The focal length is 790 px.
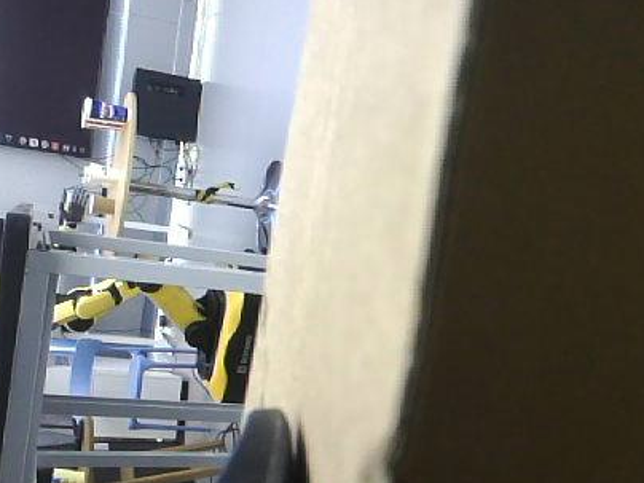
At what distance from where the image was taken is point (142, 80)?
18.581ft

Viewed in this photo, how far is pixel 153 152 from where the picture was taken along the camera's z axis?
575.7 centimetres

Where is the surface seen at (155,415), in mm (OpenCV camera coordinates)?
(-694, 726, 3255)

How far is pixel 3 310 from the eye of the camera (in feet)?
6.455

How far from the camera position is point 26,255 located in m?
1.969

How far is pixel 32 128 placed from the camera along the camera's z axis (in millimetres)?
5544

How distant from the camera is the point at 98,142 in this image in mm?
5655

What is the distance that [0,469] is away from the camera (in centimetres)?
198.0

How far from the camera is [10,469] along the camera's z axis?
6.563 feet

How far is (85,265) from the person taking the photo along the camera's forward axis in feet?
6.184
